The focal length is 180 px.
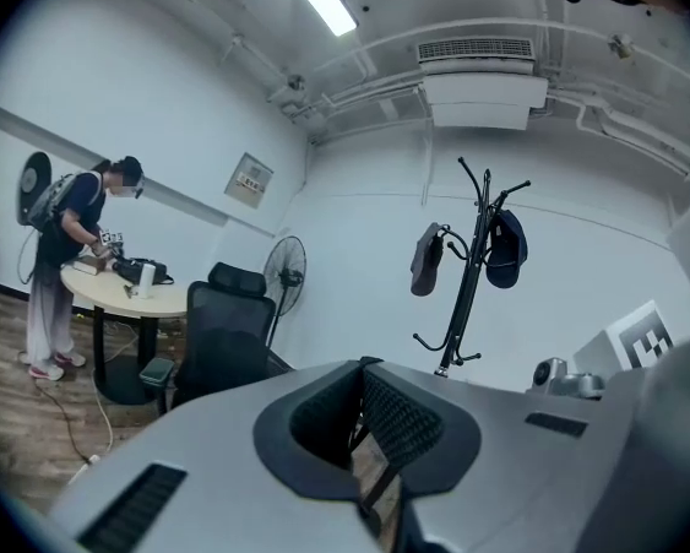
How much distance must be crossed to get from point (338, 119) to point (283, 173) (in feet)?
3.464

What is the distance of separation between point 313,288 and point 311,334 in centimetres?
49.0

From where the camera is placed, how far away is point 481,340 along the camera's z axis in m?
1.113

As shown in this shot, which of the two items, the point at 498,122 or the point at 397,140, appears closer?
the point at 498,122

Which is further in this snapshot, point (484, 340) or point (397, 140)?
point (397, 140)

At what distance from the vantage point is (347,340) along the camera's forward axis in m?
1.688

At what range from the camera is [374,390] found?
8.9 centimetres

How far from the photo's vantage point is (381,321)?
154.7cm

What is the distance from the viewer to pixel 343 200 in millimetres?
2081

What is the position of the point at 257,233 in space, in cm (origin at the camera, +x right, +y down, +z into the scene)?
(-119.3, -57.9, 239.4)

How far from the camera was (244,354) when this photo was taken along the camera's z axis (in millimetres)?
1000

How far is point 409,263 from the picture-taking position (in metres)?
1.522

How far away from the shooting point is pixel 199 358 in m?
0.835

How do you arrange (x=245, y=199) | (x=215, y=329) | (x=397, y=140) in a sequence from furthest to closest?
(x=245, y=199) > (x=397, y=140) > (x=215, y=329)

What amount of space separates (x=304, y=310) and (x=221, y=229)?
1.414 meters

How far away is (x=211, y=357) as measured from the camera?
2.884 feet

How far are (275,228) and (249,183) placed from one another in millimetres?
712

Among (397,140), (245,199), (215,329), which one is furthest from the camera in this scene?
(245,199)

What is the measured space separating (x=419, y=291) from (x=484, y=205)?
42.1cm

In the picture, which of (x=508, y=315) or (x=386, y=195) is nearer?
(x=508, y=315)

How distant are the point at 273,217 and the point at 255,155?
0.864 m

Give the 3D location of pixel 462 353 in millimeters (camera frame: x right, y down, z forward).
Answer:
(856, 579, 1162)

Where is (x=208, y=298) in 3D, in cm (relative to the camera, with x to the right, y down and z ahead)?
(-78.3, 13.0, 94.7)
